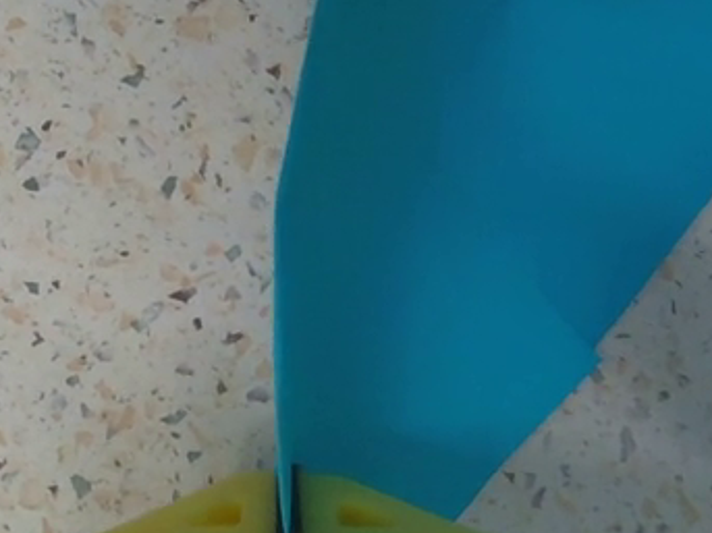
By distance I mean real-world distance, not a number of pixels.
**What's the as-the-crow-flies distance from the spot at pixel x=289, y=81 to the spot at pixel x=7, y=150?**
About 4 cm.

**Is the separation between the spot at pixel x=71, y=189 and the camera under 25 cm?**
Yep.

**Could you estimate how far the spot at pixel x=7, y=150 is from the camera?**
About 11 cm.

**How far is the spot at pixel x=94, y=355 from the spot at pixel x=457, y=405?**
About 5 cm.

